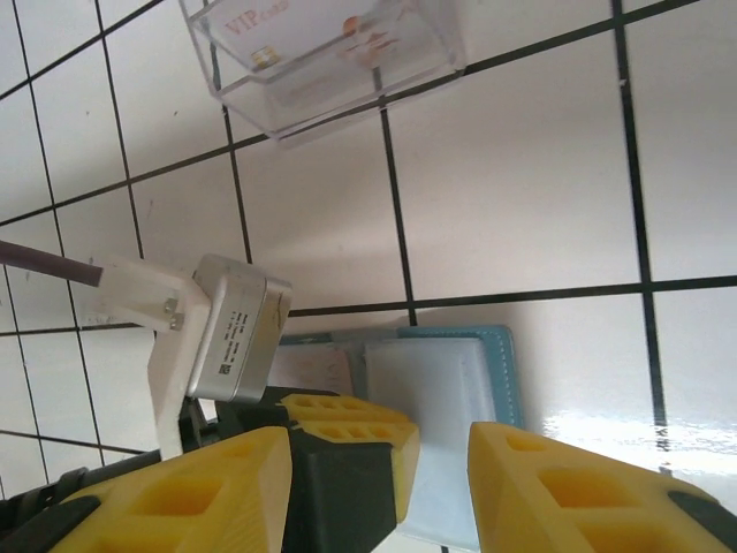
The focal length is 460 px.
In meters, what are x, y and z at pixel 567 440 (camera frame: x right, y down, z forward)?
(0.086, 0.069, 0.195)

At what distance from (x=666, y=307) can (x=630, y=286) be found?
14mm

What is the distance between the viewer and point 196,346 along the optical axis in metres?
0.134

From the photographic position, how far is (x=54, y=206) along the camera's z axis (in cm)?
36.4

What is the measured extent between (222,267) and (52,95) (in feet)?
1.037

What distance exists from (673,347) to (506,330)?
0.205 ft

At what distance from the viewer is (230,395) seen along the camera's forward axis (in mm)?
142

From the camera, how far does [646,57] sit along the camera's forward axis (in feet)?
0.539

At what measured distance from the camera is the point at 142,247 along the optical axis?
31.5cm

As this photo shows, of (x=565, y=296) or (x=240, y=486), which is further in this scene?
(x=565, y=296)

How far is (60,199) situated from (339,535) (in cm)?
34.0

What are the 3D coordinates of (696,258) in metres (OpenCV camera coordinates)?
(0.120, -0.008, 0.165)

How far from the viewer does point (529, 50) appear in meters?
0.182

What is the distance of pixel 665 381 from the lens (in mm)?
175

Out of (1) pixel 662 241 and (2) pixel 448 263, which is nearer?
(1) pixel 662 241

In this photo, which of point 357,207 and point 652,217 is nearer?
point 652,217

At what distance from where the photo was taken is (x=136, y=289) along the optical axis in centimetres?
14.6
